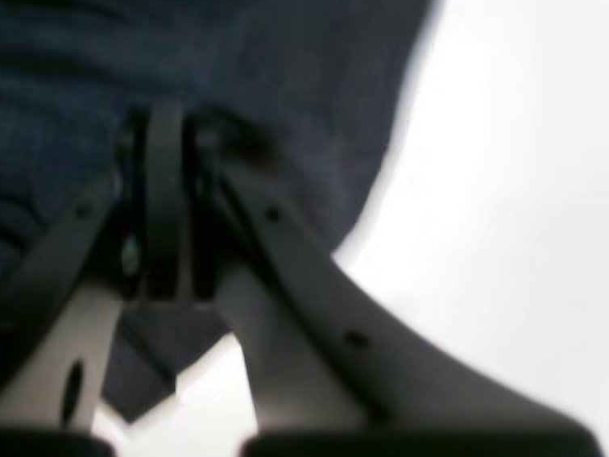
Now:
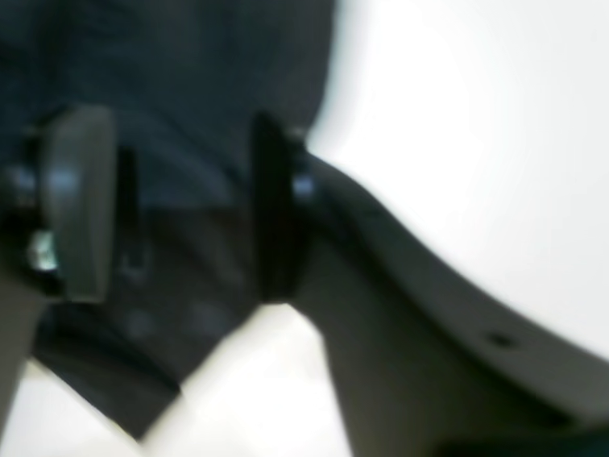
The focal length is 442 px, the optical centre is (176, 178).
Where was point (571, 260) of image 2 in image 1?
[596, 222]
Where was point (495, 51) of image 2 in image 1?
out of view
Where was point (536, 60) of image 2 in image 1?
out of view
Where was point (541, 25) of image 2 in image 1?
out of view
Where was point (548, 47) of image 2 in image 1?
out of view
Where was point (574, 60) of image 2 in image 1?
out of view
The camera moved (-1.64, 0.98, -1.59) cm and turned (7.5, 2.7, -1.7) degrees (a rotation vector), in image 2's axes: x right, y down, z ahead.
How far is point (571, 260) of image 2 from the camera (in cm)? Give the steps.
Match in image 1: (596, 222)
Lens distortion: too large to triangulate
Depth ≈ 20.6 cm
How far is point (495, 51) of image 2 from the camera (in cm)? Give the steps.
Match in image 1: out of view, so can't triangulate
Depth ≈ 19.7 cm
